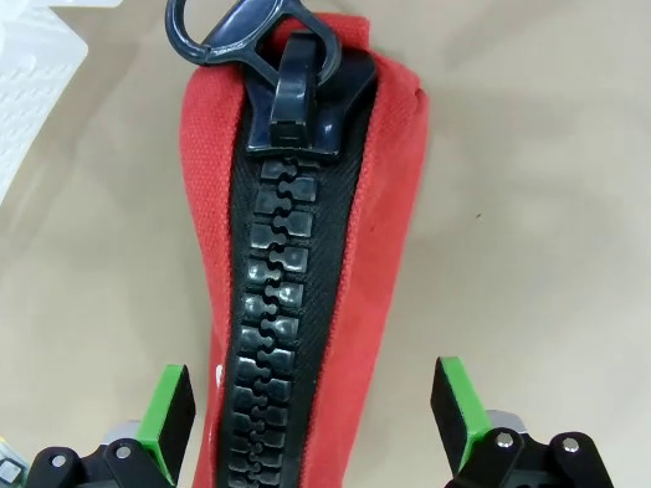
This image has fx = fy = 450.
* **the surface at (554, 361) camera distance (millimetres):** 208
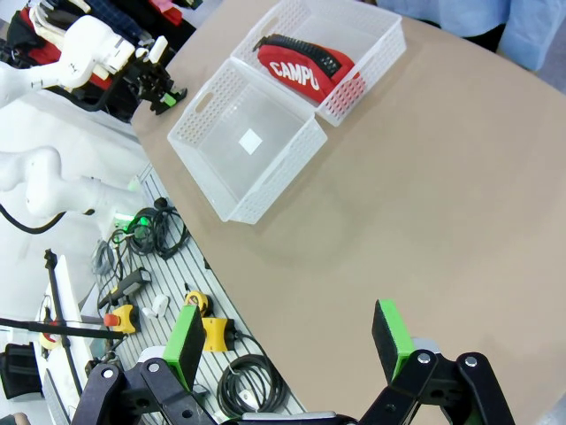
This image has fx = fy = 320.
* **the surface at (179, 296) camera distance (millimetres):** 802
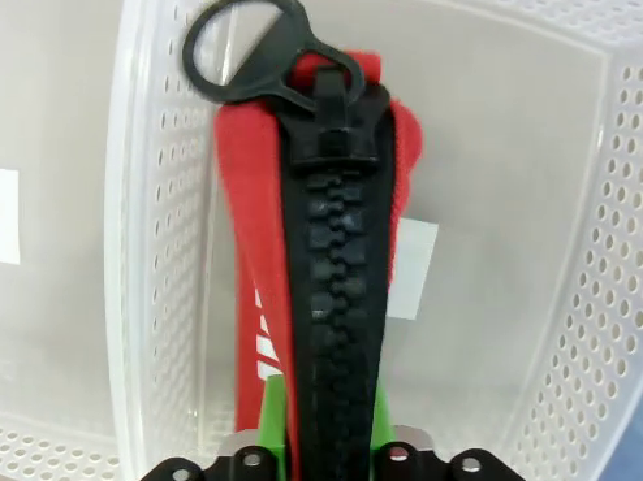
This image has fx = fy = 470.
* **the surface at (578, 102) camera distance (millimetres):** 203
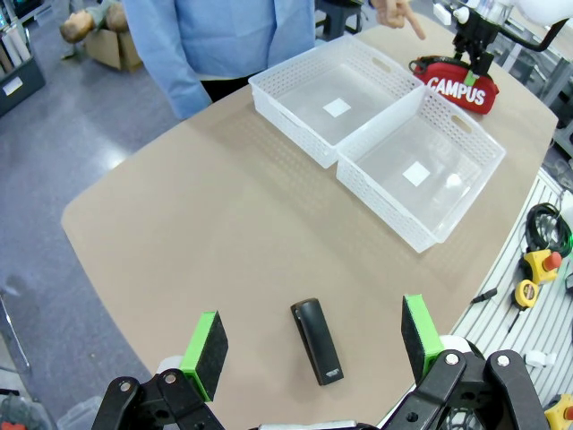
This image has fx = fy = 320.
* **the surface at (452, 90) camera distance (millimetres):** 652
